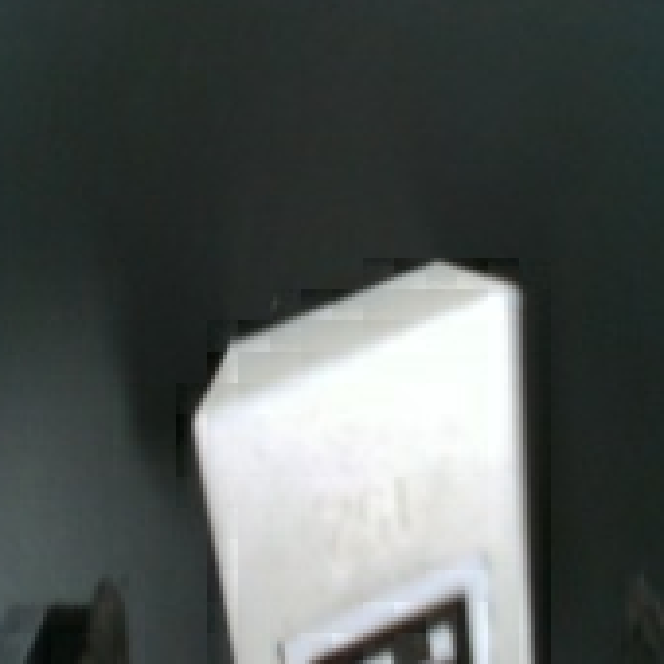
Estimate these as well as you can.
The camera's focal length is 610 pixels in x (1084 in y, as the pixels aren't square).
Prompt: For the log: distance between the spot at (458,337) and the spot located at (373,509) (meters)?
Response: 0.015 m.

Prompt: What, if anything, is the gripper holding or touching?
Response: Nothing that is visible

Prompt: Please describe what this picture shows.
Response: The picture shows a white block with a slanted end and a black-and-white square marker on its face, set against a dark, plain background, with dark gripper tips at the lower edges.

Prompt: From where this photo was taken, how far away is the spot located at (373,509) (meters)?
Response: 0.071 m.

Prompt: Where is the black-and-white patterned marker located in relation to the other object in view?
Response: The marker is on the face of the white block.

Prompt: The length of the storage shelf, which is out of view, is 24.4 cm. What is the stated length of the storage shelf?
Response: 24.4 cm

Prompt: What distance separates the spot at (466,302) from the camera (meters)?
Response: 0.067 m.

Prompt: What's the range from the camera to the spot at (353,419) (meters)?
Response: 0.068 m.

